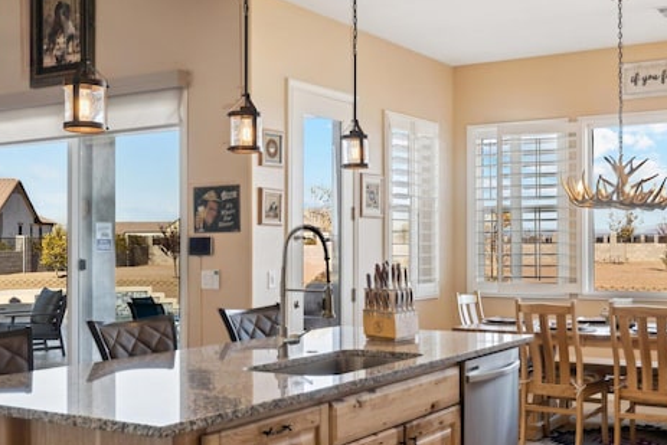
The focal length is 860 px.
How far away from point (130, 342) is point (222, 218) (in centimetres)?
190

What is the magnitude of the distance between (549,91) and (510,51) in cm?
53

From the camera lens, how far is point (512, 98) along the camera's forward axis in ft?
26.3

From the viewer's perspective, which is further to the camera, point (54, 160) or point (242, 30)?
point (54, 160)

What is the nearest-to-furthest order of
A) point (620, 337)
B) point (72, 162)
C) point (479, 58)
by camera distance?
point (620, 337) < point (72, 162) < point (479, 58)

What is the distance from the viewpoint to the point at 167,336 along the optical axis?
13.6ft

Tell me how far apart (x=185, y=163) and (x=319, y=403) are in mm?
3496

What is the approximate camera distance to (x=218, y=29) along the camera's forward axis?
5.83m

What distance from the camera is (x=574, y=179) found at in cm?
769

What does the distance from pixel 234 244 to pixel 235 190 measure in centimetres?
36

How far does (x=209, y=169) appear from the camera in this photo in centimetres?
587

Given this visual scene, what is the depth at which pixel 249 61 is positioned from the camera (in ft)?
18.7

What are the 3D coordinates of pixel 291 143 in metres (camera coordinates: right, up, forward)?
(-0.29, 0.55, 6.06)

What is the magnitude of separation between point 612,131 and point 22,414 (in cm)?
634

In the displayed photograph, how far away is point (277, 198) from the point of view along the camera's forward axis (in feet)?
19.3

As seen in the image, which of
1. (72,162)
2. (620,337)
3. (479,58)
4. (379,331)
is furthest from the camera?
(479,58)

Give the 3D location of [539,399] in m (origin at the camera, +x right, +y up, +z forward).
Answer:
(1.45, -1.25, 5.96)

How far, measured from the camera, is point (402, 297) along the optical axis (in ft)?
13.2

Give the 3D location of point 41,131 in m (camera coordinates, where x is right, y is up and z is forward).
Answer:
(-2.23, 0.69, 6.70)

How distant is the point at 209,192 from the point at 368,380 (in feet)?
10.2

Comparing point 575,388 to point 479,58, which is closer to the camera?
point 575,388

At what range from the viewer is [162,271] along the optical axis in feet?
20.5

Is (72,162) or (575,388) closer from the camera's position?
(575,388)
